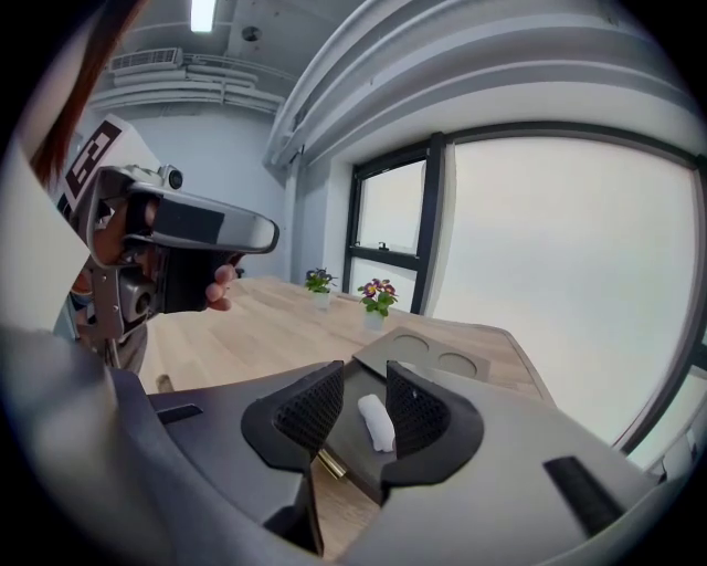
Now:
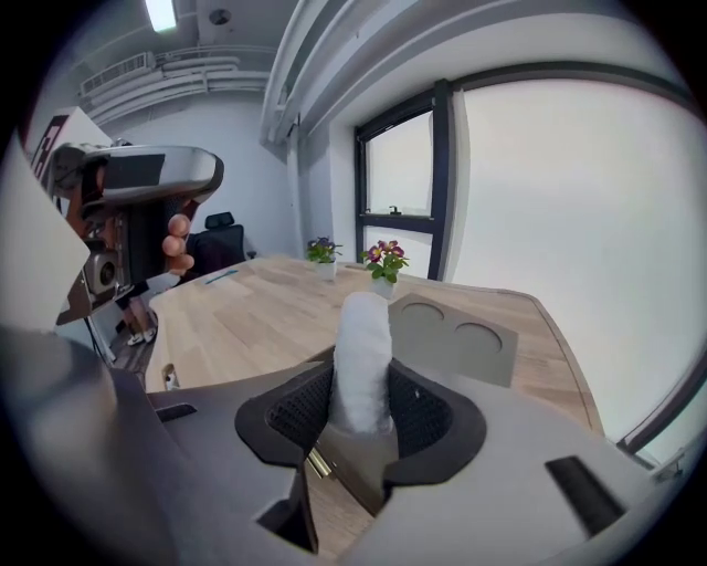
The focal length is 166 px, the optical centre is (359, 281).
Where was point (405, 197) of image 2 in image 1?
[394, 235]
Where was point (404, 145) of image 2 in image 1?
[397, 188]
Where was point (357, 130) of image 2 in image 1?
[355, 169]
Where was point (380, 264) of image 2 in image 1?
[374, 299]
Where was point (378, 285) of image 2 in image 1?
[370, 318]
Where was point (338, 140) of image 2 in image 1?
[337, 175]
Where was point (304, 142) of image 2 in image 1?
[304, 170]
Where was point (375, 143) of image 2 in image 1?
[370, 182]
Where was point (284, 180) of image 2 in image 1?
[280, 204]
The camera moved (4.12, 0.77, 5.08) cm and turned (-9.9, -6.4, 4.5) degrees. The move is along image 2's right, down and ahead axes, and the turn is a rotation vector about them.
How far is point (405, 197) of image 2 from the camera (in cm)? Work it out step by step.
Same point in image 1: (394, 235)
Lens distortion: small
Without the rotation = (394, 235) rotated by (9.9, 6.4, -4.5) degrees = (412, 196)
Shift in x = 412 - 405 = 7 px, too small to triangulate
Depth by eye ≈ 112.6 cm
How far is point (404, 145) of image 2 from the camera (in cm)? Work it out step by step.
Same point in image 1: (397, 188)
Lens distortion: too large to triangulate
Depth by eye ≈ 96.8 cm
